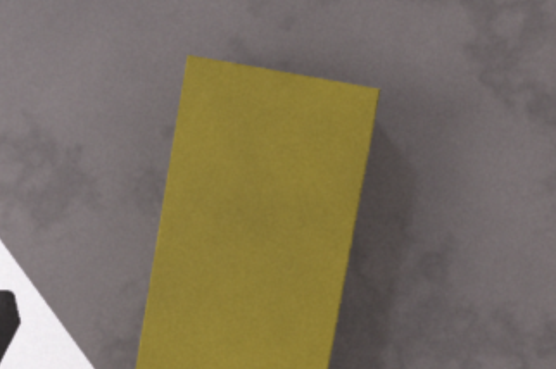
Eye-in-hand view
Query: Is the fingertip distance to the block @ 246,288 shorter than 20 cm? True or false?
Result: true
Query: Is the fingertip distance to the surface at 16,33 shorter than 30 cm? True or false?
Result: true
